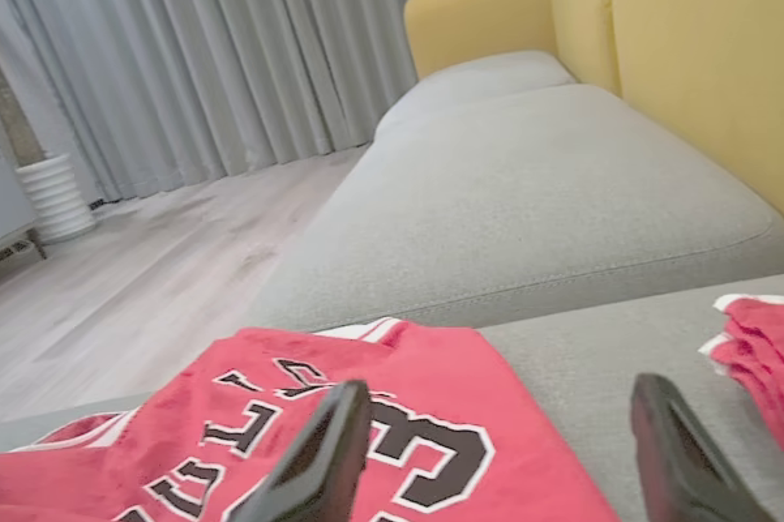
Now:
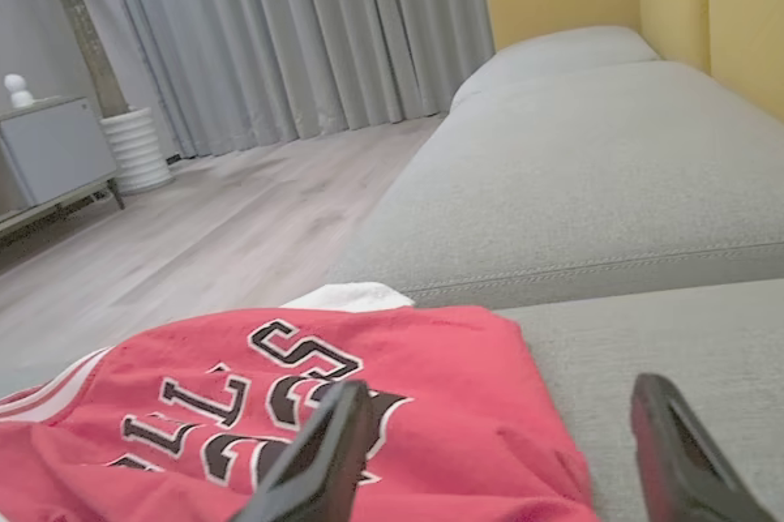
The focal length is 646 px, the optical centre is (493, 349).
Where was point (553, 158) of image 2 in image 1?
[466, 187]
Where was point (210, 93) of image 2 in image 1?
[131, 135]
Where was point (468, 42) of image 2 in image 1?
[392, 72]
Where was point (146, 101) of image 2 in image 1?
[64, 147]
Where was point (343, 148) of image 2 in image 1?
[273, 182]
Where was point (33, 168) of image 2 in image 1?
out of view
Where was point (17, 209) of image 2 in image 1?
out of view
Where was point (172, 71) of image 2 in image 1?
[90, 115]
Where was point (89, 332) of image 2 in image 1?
[12, 389]
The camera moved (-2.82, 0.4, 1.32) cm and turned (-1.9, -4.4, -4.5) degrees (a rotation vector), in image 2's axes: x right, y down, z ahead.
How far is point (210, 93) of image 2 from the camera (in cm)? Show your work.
In image 1: (131, 135)
Lens distortion: small
With the camera's turn undone = (131, 135) rotated by (1.9, 4.4, 4.5) degrees = (208, 94)
Parallax in x = 208 - 210 = -2 px, too small to triangulate
Depth ≈ 365.5 cm
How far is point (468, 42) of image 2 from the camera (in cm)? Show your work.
In image 1: (392, 72)
Lens distortion: small
With the camera's turn undone = (392, 72) rotated by (1.9, 4.4, 4.5) degrees = (464, 43)
Parallax in x = 464 - 468 = -4 px, too small to triangulate
Depth ≈ 344.2 cm
